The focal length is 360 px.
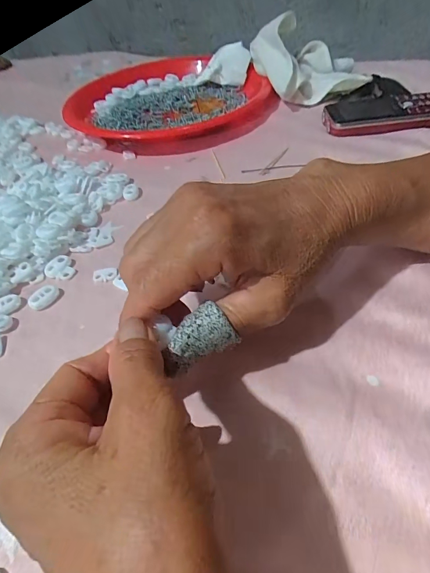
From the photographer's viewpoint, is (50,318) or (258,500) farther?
(50,318)

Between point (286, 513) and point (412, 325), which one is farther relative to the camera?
point (412, 325)

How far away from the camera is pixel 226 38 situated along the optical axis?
789mm

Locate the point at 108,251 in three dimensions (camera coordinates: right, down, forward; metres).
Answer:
(-0.089, -0.029, 0.297)

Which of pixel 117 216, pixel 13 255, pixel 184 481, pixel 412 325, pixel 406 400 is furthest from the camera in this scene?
pixel 117 216

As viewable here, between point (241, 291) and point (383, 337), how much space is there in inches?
3.86

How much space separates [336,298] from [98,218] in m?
0.22

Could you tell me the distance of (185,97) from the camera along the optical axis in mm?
465

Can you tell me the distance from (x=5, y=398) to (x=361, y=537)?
0.658 feet

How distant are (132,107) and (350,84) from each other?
266 millimetres

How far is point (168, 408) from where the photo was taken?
4.60 inches

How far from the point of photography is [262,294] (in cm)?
17.3

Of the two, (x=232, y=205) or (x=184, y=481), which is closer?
(x=184, y=481)

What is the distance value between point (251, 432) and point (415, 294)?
13.7 cm

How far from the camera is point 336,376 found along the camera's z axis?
7.83 inches

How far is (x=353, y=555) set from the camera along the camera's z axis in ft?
0.48

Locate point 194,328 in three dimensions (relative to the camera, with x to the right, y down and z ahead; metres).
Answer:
(-0.010, 0.020, 0.170)

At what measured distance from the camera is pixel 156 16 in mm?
752

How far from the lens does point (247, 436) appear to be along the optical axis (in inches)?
7.24

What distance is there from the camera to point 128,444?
10.9 centimetres

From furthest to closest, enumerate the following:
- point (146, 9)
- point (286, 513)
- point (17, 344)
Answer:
point (146, 9) > point (17, 344) > point (286, 513)

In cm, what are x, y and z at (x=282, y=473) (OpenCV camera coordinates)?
(3.3, 9.0, 17.1)
